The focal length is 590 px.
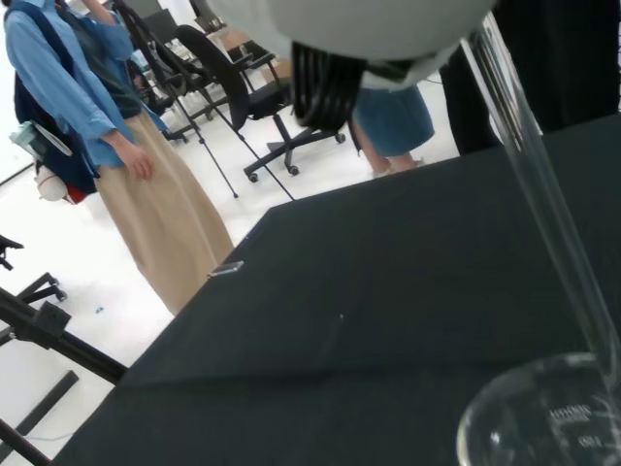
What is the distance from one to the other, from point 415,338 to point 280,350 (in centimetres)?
12.0

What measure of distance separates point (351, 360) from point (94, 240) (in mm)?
4049

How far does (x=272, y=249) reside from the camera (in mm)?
674

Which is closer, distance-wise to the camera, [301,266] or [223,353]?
[223,353]

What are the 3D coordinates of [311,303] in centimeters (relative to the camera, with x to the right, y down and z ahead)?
(-0.1, 6.2, 52.8)

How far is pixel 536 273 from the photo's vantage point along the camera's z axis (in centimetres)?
42.2

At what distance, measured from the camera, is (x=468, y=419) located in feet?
0.662

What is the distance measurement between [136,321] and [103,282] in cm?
76.2

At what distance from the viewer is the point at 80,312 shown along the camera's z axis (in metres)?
3.051

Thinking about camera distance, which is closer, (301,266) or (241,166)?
(301,266)

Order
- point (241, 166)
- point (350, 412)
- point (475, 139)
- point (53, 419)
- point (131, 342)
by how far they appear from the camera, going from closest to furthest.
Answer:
point (350, 412) < point (475, 139) < point (53, 419) < point (131, 342) < point (241, 166)

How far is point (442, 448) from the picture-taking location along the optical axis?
0.326 metres

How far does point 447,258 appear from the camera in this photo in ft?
1.609

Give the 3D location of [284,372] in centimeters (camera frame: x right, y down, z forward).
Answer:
(-2.2, 10.6, 45.5)

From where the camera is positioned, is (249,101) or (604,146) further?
(249,101)

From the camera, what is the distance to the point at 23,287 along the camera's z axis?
3.870 meters

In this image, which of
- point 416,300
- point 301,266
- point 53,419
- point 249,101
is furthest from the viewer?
point 249,101

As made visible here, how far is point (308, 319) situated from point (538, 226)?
0.662 ft

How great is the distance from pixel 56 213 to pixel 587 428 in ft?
19.677

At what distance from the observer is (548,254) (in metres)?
0.434

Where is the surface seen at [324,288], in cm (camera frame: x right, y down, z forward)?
(1.0, 5.0, 54.0)

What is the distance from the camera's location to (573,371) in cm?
21.3

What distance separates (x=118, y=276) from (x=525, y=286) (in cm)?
311.8
